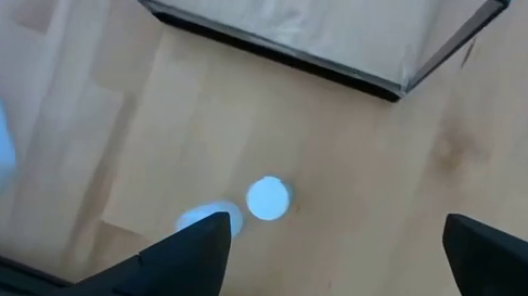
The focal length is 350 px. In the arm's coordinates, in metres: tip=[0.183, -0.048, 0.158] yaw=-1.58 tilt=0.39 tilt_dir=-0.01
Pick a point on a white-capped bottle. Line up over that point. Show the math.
White-capped bottle: pixel (269, 196)
Where the gripper would land: (318, 204)
Offset right in the picture ≈ -0.033 m
Offset up in the picture ≈ 0.009 m
Picture right, in the arm's axes = (cos(yaw), sin(yaw)) = (cos(-1.58), sin(-1.58)) = (-0.009, -1.000)
Picture up, in the arm's axes = (-sin(yaw), cos(yaw)) = (1.000, -0.009)
Move = offset right × picture right + offset up × picture up = -0.033 × (-0.009, -1.000) + 0.009 × (1.000, -0.009) = (0.009, 0.033) m
New position = tip + move = (0.183, -0.048) + (0.009, 0.033) = (0.192, -0.015) m
Distance to move = √(0.009² + 0.033²) = 0.034 m
Lined up to begin with (within 0.02 m)? 0.034 ≥ 0.02, so no
